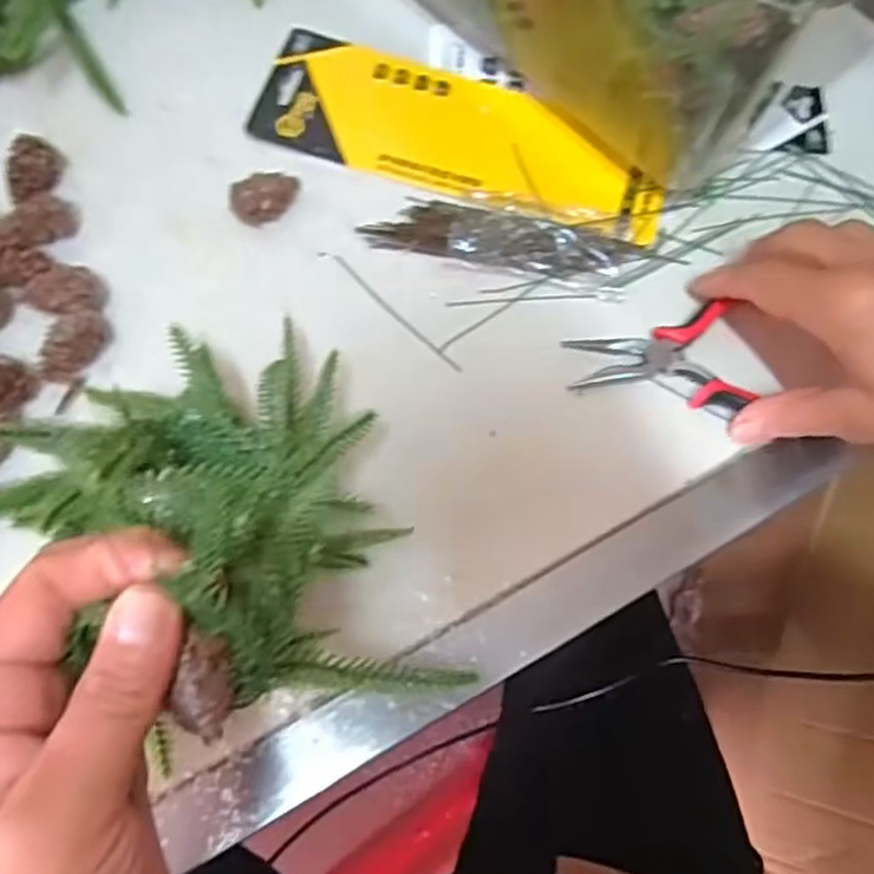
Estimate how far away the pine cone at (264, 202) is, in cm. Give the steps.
Edge pixels: (229, 191), (299, 191)
True size ≈ 3.5 cm
Size in the image = 299 - 229 = 70 px
Focal length ≈ 750 px
Distance from the camera = focal length × true size / size in the image = 750 × 3.5 / 70 = 37.5 cm
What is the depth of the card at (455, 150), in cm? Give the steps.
Edge pixels: (266, 82), (664, 195)
True size ≈ 22.1 cm
Size in the image = √((664 - 266)² + (195 - 82)²) = 414 px
Distance from the camera = focal length × true size / size in the image = 750 × 22.1 / 414 = 40.0 cm
